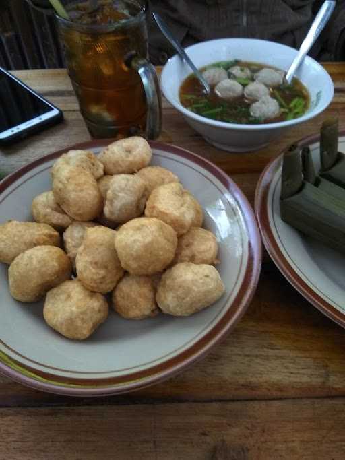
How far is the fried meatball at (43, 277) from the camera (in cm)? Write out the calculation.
Edges: (8, 274), (71, 274)
Physical span: about 4.8 cm
Apparent span = 71 - 8 = 63 px
Focal length: about 450 px
Depth = focal length * physical span / apparent span = 450 * 4.8 / 63 = 34.3 cm
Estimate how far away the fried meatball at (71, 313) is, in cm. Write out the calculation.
Edges: (46, 293), (99, 325)
Physical span: about 4.5 cm
Apparent span = sqrt((99 - 46)^2 + (325 - 293)^2) = 62 px
Depth = focal length * physical span / apparent span = 450 * 4.5 / 62 = 32.7 cm
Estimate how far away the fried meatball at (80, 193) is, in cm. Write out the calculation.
Edges: (77, 166), (77, 221)
Physical span: about 4.5 cm
Apparent span = 221 - 166 = 55 px
Depth = focal length * physical span / apparent span = 450 * 4.5 / 55 = 36.8 cm
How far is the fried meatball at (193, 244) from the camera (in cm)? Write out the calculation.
Edges: (177, 248), (218, 248)
Physical span: about 3.3 cm
Apparent span = 218 - 177 = 41 px
Depth = focal length * physical span / apparent span = 450 * 3.3 / 41 = 36.2 cm
